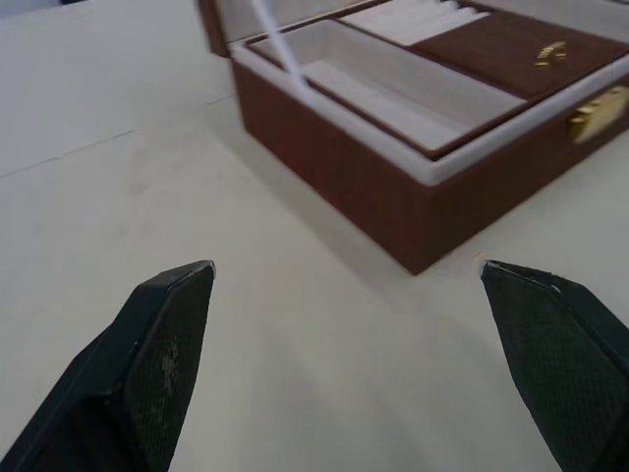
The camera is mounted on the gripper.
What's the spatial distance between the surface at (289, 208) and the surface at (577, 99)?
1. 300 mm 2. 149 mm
2. 149 mm
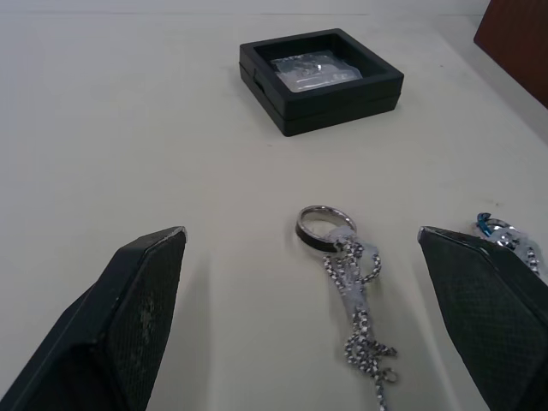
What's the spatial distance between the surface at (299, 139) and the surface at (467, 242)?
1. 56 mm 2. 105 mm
2. 105 mm
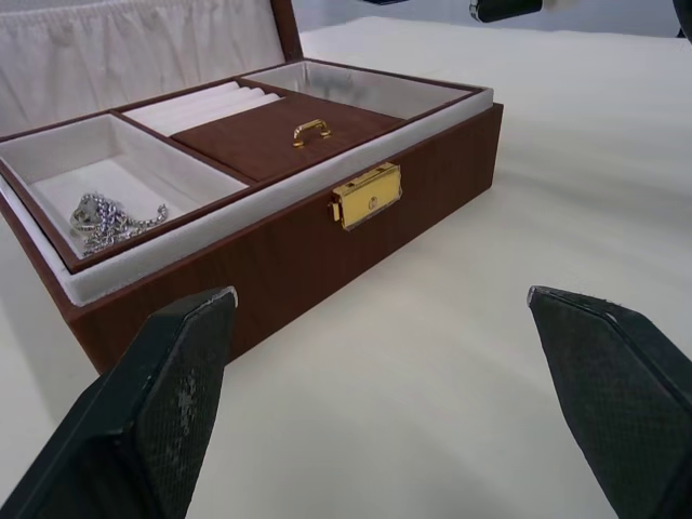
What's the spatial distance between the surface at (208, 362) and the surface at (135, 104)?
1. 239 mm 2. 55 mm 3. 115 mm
1. 239 mm
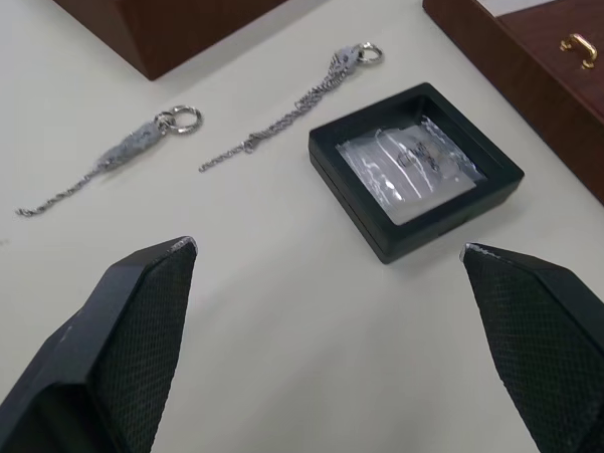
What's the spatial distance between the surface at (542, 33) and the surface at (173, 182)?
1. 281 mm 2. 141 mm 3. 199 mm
3. 199 mm
